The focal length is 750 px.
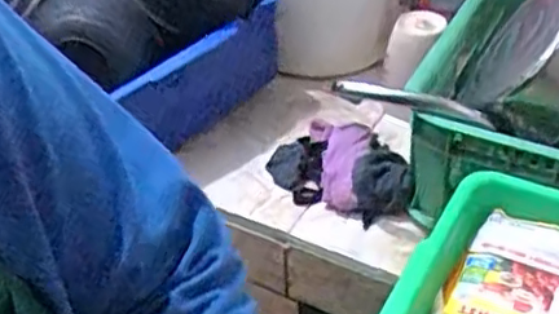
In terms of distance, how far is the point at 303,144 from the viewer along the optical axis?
2.672ft

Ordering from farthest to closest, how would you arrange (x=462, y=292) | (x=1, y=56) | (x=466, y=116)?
(x=466, y=116) > (x=462, y=292) > (x=1, y=56)

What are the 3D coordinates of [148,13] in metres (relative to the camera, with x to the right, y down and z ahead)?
(-0.136, -0.149, 0.796)

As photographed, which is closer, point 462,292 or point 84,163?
point 84,163

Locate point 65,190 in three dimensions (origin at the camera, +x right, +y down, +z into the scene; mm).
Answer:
(-81, 13, 292)

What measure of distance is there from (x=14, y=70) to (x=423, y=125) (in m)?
0.440

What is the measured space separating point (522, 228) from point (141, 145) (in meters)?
0.362

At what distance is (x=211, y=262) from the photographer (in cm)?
34.0

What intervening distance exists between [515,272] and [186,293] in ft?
1.031

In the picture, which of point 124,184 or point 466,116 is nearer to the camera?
point 124,184

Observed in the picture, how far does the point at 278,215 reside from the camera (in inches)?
30.47

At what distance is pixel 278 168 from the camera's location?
80.0cm

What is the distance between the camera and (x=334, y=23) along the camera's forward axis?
2.958 ft

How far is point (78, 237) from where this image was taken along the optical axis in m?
0.295

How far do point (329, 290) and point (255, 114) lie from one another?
0.896 ft

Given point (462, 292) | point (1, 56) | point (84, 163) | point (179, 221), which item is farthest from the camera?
point (462, 292)

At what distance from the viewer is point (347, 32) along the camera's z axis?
0.902 metres

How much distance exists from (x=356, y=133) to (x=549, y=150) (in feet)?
0.779

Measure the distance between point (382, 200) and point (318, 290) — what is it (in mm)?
107

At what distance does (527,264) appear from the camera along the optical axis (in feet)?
1.837

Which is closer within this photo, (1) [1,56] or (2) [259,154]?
(1) [1,56]

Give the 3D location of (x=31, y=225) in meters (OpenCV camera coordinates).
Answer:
(-0.089, 0.025, 0.278)

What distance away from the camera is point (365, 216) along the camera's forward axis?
742 millimetres
